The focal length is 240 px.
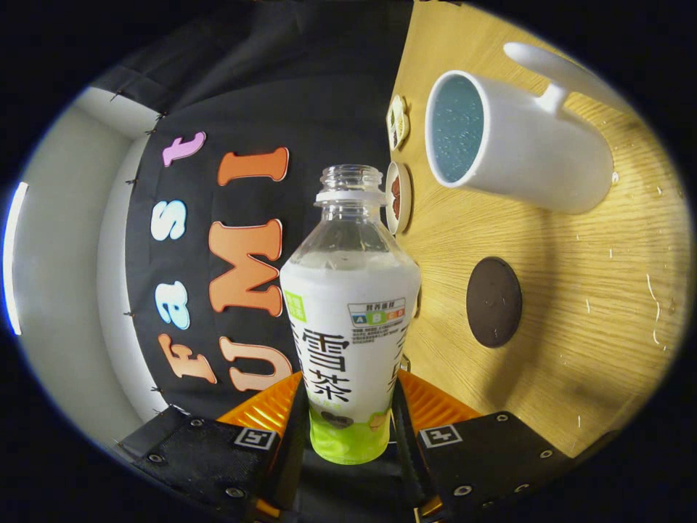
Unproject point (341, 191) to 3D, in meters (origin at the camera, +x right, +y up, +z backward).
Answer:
(-0.003, 0.031, -0.088)

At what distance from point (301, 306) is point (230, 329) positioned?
0.877 metres

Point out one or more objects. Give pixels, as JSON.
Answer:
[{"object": "dark coaster", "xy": [494, 301]}, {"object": "bench", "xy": [605, 290]}, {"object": "white cup", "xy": [518, 142]}]

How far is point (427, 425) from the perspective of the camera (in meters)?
0.073

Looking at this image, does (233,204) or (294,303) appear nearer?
(294,303)

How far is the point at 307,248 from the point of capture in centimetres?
9.0

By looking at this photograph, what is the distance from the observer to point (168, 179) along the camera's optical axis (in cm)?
83.3

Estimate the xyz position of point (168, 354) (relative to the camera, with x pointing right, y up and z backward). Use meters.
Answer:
(-0.892, -0.515, -0.835)

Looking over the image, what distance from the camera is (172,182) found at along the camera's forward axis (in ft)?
2.717

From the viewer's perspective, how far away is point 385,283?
0.079 meters

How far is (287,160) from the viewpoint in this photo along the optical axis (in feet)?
2.600

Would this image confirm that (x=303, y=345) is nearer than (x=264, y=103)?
Yes

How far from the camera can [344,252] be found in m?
0.084

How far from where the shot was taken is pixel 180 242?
81.3cm

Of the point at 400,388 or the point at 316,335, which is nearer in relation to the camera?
the point at 316,335

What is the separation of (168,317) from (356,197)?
1.148 m

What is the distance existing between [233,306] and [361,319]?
0.849 metres

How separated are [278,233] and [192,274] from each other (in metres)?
0.421
